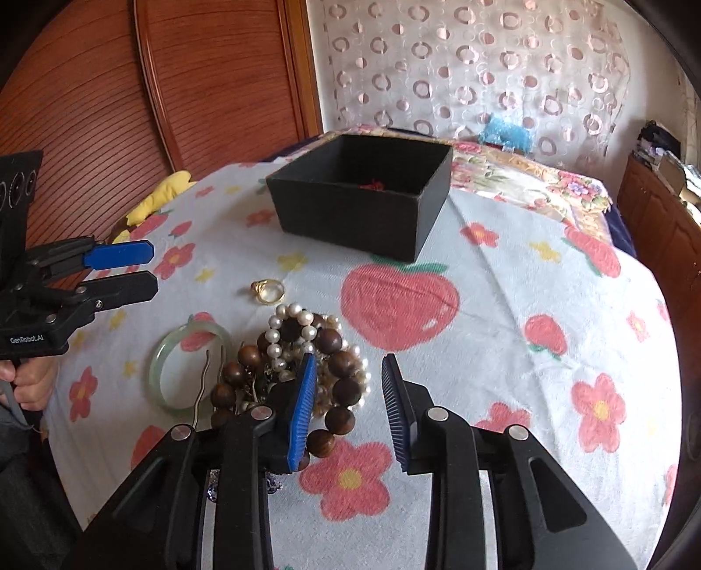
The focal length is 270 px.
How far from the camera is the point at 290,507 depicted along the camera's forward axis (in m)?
0.097

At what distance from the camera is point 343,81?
1.677m

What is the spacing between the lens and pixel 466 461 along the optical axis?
0.055m

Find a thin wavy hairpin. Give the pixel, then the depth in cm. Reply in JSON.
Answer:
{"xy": [203, 377], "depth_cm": 14.8}

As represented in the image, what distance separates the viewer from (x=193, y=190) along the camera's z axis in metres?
0.372

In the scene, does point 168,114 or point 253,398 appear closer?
point 253,398

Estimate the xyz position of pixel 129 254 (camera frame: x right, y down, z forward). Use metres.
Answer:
(-0.165, -0.031, 0.151)

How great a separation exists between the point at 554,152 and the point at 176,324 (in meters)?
2.154

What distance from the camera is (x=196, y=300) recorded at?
196 mm

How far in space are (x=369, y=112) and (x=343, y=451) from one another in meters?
2.300

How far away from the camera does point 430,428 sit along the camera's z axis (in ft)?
0.237

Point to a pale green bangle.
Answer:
(156, 368)

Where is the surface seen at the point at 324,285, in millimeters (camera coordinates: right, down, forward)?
(-17, -7, 190)

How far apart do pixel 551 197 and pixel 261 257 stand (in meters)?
1.084

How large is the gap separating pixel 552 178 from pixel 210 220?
1.283m

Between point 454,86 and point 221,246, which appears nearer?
point 221,246

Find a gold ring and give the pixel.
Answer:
[268, 290]

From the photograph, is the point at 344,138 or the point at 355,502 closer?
the point at 355,502

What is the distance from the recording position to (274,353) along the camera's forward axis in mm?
129

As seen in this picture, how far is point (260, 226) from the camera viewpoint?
25.5 centimetres

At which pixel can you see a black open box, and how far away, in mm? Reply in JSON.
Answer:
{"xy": [351, 219], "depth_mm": 191}
